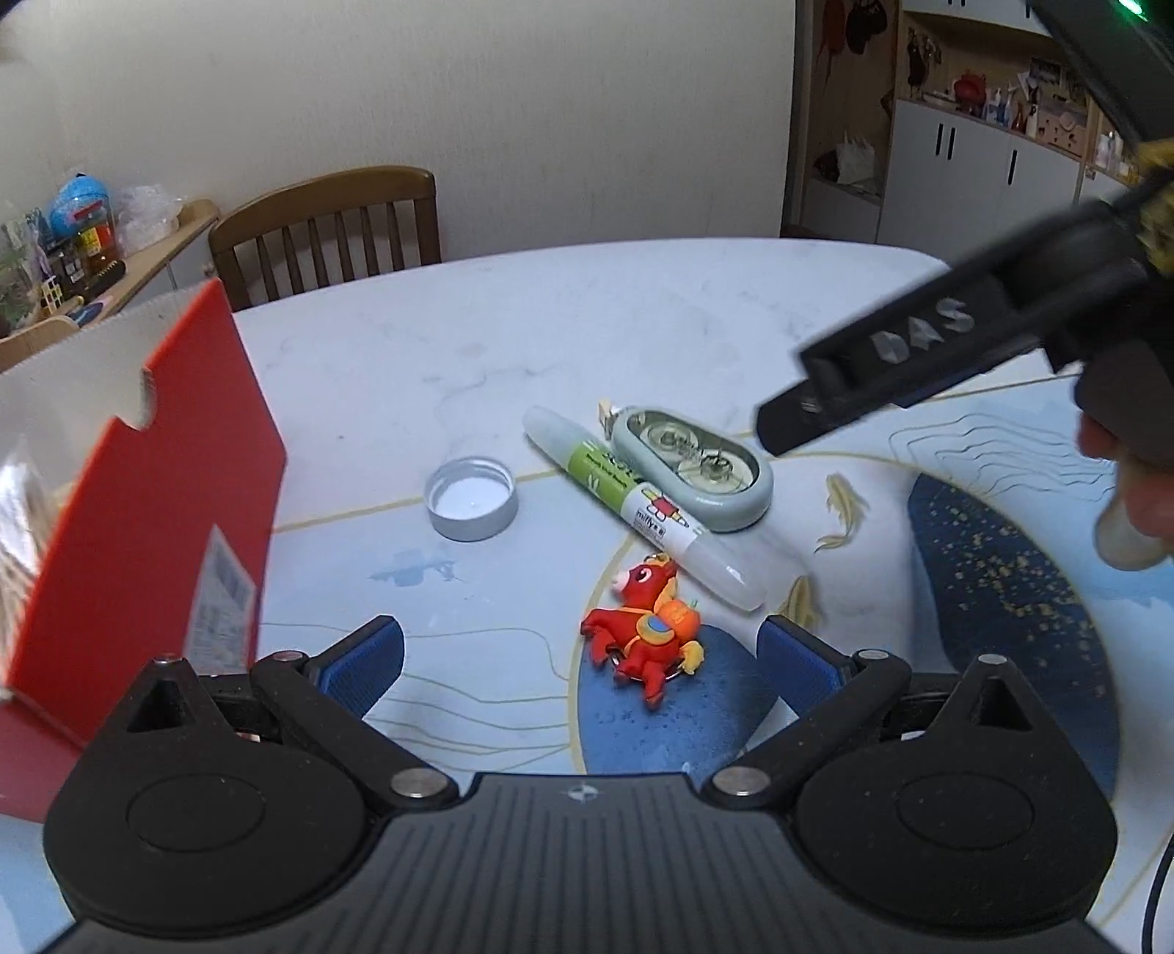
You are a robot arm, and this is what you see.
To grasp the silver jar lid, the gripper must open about 40 millimeters.
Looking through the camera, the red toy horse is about 176 millimeters away.
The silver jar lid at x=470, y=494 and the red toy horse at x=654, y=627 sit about 107 millimeters from each other.
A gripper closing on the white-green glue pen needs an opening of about 18 millimeters.
